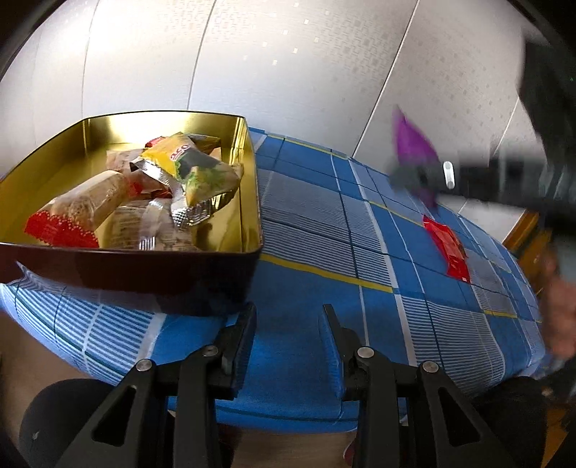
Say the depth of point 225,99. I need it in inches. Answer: roughly 14.6 in
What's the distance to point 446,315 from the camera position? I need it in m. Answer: roughly 0.175 m
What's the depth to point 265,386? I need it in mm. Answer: roughly 98 mm
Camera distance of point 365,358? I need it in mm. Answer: roughly 70 mm
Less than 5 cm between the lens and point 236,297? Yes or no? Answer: no
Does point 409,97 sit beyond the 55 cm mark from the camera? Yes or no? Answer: no
